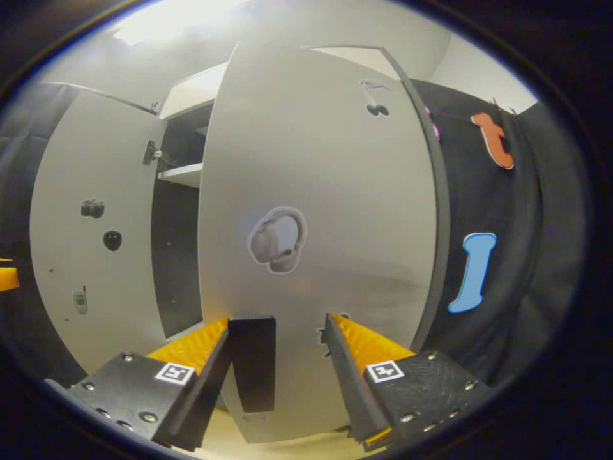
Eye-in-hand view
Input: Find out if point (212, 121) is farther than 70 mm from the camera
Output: yes
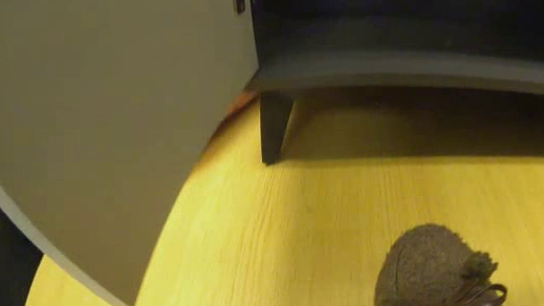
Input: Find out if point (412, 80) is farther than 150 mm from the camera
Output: yes
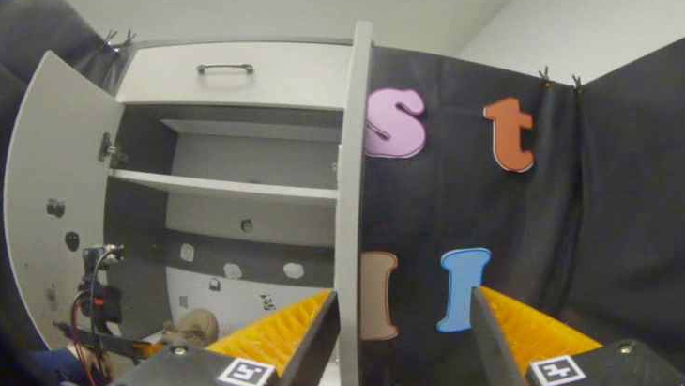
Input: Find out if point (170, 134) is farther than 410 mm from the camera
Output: yes
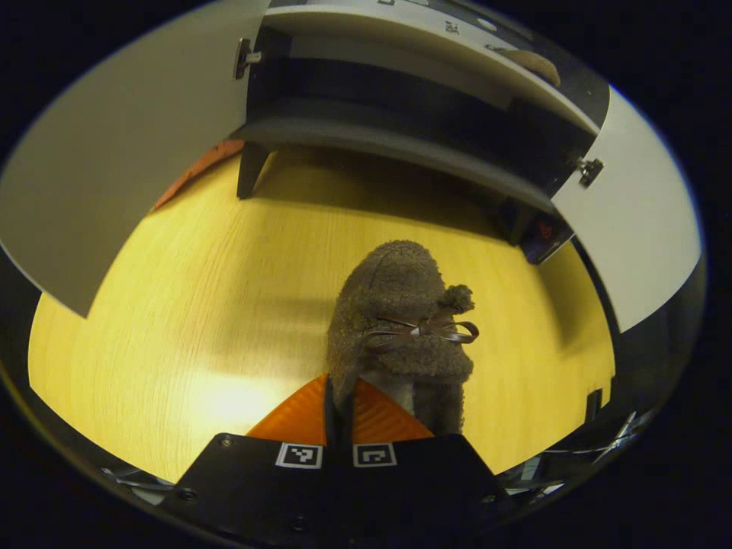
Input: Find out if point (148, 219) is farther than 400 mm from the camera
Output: no
